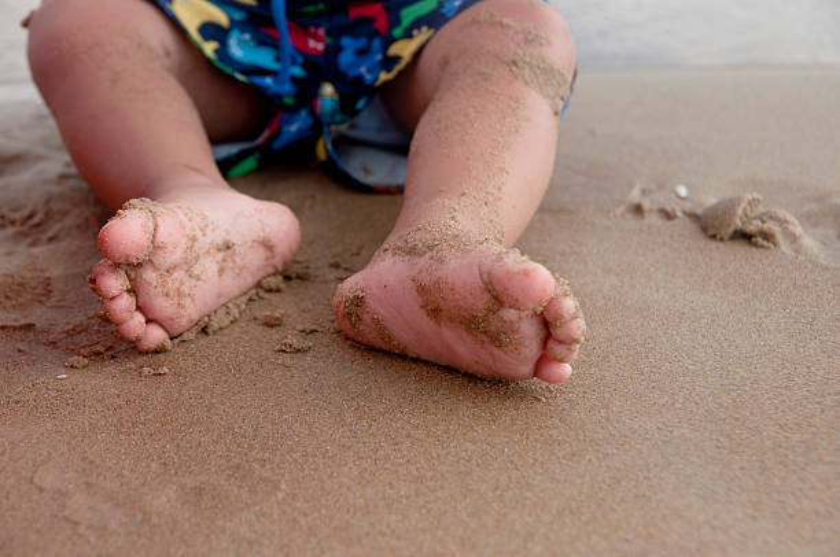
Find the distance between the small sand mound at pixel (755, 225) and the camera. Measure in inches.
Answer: 22.7 in.
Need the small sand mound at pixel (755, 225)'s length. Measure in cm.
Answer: 7.5 cm.
